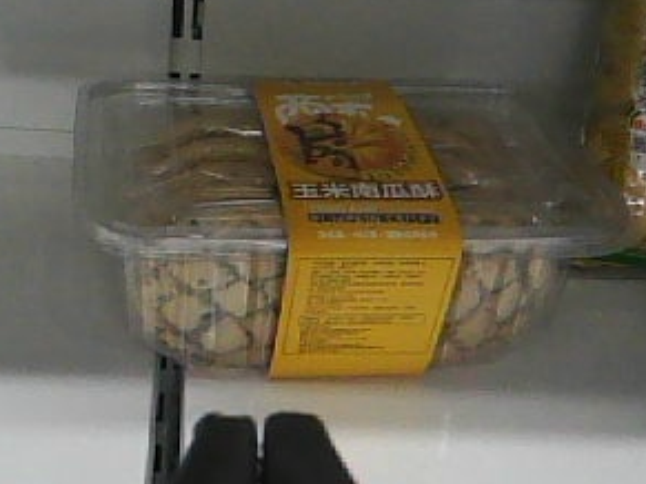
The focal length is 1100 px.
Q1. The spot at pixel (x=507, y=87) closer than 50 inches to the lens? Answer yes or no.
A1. Yes

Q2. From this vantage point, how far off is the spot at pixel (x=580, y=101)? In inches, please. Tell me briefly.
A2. It's about 25.7 inches away.

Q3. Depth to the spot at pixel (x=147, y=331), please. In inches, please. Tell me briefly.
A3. Estimated at 19.1 inches.

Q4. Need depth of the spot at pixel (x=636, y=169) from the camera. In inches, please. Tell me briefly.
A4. I'd say 23.2 inches.

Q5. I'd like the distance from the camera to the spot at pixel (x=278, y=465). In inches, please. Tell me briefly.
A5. That's 4.0 inches.

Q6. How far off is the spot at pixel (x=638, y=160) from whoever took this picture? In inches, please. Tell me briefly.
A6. About 23.1 inches from the camera.

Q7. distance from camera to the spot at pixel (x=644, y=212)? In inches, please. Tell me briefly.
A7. Depth: 23.4 inches.

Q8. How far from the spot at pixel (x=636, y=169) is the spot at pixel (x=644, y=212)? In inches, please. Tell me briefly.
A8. Somewhere around 0.9 inches.

